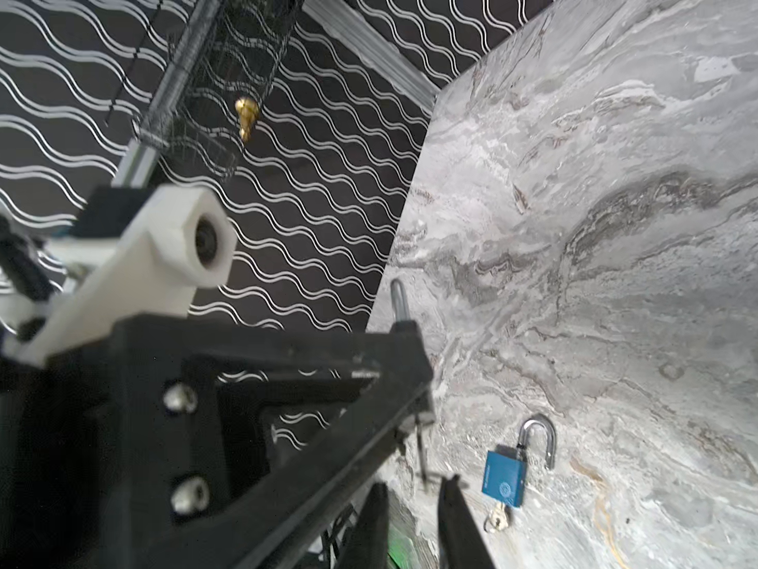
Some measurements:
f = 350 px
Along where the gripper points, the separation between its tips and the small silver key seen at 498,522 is 12.7 cm.
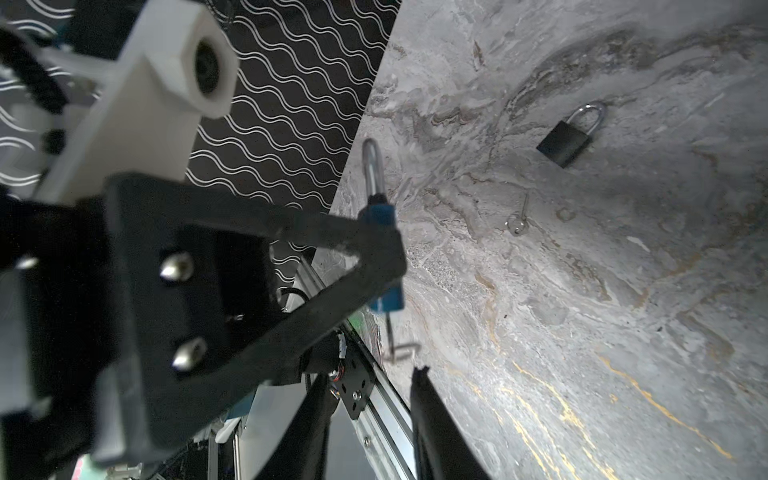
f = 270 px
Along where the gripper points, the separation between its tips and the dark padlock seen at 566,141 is 17.8 cm.
